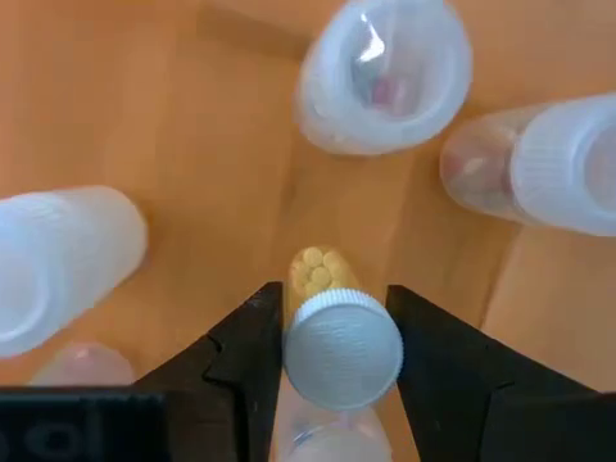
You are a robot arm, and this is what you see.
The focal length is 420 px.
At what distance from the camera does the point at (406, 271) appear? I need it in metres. 0.160 m
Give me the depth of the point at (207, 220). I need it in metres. 0.150 m
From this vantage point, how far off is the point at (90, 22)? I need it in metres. 0.138 m
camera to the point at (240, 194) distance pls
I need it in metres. 0.150 m
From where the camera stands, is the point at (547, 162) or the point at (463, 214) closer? The point at (547, 162)
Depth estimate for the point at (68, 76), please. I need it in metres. 0.139 m
